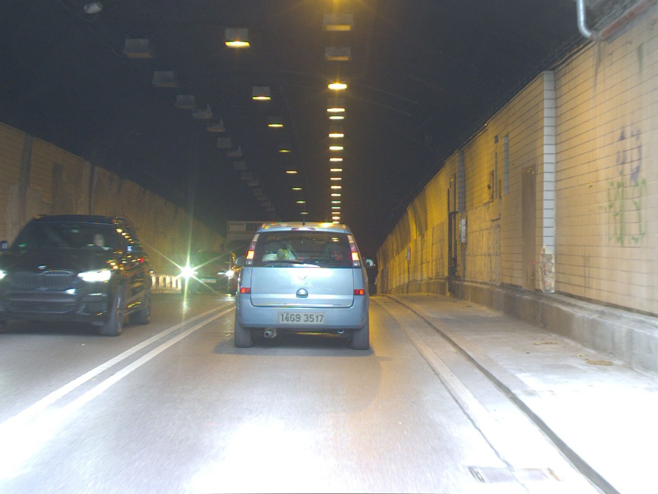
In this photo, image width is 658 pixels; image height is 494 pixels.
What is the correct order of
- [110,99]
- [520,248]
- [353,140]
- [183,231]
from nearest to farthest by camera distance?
[520,248] < [110,99] < [353,140] < [183,231]

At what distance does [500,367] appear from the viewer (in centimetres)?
1456

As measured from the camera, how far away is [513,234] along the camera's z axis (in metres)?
25.8

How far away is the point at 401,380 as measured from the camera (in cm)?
1416

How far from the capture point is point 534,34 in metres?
20.3

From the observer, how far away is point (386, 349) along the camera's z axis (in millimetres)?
18070

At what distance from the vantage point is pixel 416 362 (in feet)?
53.2

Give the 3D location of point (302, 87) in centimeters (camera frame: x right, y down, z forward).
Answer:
(-68, -401, 3583)

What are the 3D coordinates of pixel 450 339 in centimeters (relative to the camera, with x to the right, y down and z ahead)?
(169, 128, 1955)

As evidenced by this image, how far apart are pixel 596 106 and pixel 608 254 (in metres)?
2.02

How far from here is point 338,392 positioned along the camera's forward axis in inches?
511

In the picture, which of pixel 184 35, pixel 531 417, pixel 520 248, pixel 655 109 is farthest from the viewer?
pixel 184 35

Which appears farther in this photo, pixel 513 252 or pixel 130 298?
pixel 513 252

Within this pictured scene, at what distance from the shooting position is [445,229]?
4327 centimetres

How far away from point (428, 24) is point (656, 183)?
9.08 meters

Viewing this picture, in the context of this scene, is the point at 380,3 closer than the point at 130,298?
No

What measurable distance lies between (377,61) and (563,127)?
29.4ft

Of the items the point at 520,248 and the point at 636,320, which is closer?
the point at 636,320

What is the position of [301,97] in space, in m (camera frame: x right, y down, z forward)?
(-0.73, -3.96, 37.49)

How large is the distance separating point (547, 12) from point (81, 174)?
793 inches

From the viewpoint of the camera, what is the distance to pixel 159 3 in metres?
23.8

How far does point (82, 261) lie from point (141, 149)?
78.5 feet

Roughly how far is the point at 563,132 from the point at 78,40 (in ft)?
31.8
